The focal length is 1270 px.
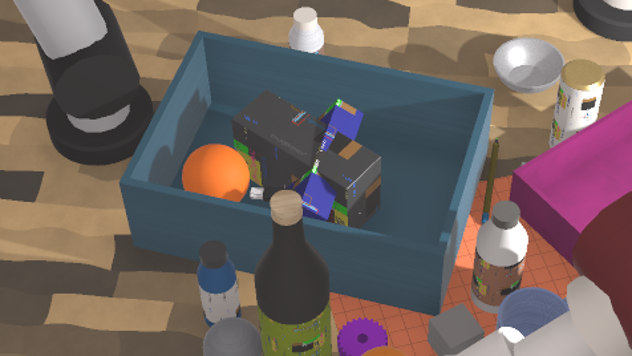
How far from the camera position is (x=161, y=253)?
154.3 centimetres

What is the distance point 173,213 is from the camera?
4.820 feet

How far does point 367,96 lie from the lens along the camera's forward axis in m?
1.597

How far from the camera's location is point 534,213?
1.527 metres

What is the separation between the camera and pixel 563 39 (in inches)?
69.44

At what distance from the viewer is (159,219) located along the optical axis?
1.487m

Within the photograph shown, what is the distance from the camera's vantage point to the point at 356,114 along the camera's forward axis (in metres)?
1.547

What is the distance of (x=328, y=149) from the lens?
4.938 feet

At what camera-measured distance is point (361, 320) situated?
1.443m
